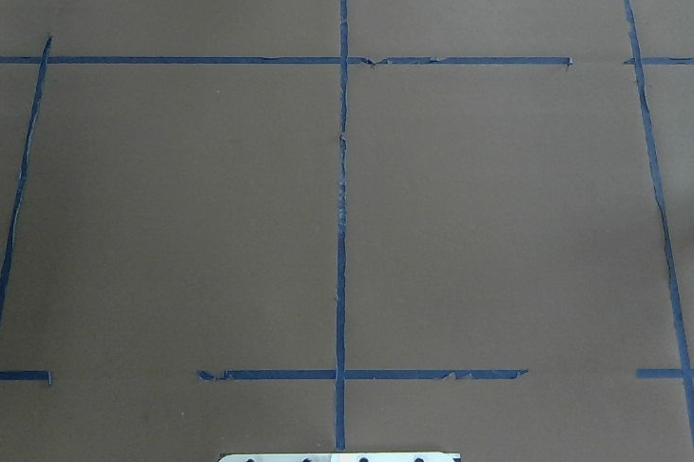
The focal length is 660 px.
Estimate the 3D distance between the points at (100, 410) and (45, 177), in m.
0.290
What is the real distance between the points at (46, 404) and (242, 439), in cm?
22.4
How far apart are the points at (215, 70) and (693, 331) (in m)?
0.674
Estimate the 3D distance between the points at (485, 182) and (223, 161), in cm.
33.3
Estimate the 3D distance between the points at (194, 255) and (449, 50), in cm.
42.5
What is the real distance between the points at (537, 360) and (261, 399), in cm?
31.7
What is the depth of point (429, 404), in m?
0.746
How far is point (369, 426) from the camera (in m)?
0.737
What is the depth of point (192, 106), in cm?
87.4
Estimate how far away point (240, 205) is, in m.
0.828
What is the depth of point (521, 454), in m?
0.731
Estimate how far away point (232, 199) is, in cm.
82.9
